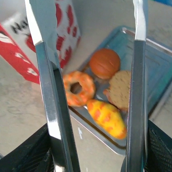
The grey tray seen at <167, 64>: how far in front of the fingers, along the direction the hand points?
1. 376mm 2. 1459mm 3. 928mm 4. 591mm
1.
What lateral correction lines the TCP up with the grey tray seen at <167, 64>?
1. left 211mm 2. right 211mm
2.
